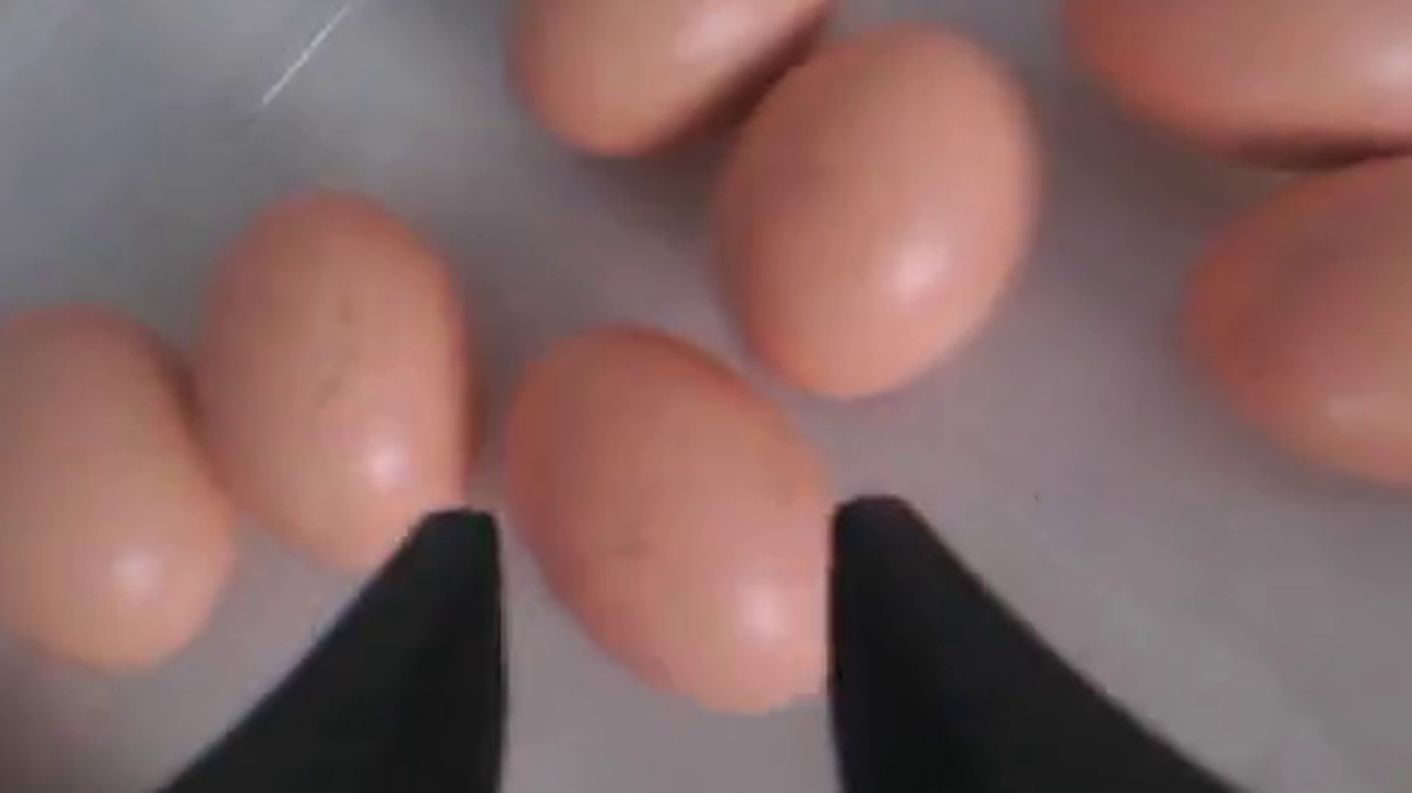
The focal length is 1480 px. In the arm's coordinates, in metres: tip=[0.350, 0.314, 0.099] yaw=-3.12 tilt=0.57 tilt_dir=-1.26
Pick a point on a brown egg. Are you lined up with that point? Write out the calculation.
Brown egg: at (879, 182)
Going straight down, the gripper lands at: (747, 567)
Gap right in the image ≈ 0.017 m
Gap up in the image ≈ 0.051 m
Image right, in the arm's axes = (cos(yaw), sin(yaw)) = (cos(-3.12), sin(-3.12)) = (-1.000, -0.022)
Image up, in the arm's axes = (-sin(yaw), cos(yaw)) = (0.022, -1.000)
Move = gap right × image right + gap up × image up = 0.017 × (-1.000, -0.022) + 0.051 × (0.022, -1.000) = (-0.016, -0.051) m
Target = tip + move = (0.350, 0.314) + (-0.016, -0.051) = (0.334, 0.263) m
Length of the move = √((-0.016)² + (-0.051)²) = 0.053 m
Lined up (within 0.02 m)? 0.053 ≥ 0.02, so no
